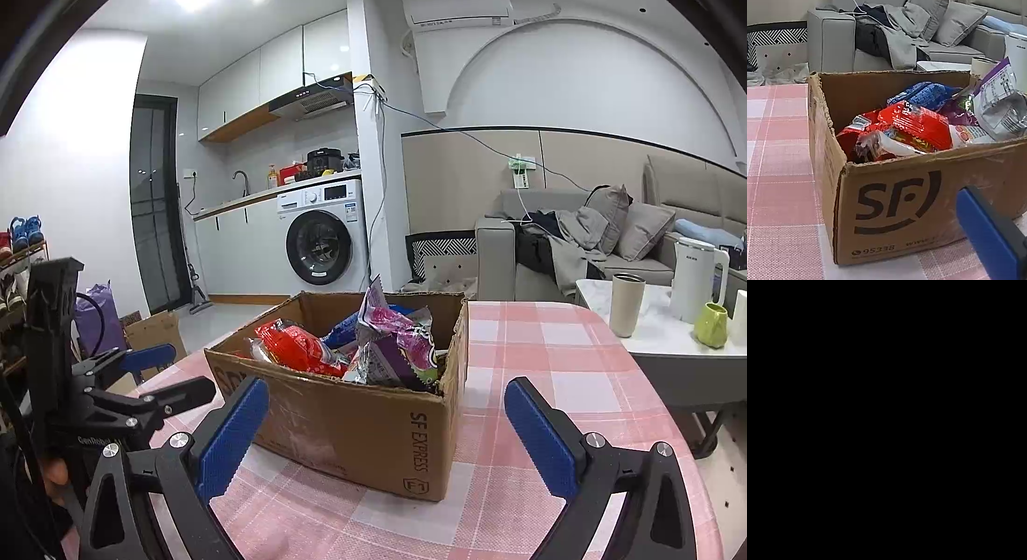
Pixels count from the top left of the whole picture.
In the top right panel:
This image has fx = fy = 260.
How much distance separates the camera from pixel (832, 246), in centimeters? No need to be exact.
That's 23 centimeters.

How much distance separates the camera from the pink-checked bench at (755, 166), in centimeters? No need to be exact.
That's 35 centimeters.

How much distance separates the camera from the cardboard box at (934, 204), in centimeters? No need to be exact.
That's 21 centimeters.

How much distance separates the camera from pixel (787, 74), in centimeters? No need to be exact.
That's 259 centimeters.

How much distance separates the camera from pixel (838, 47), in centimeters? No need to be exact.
That's 170 centimeters.

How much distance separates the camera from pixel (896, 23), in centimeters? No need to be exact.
That's 215 centimeters.

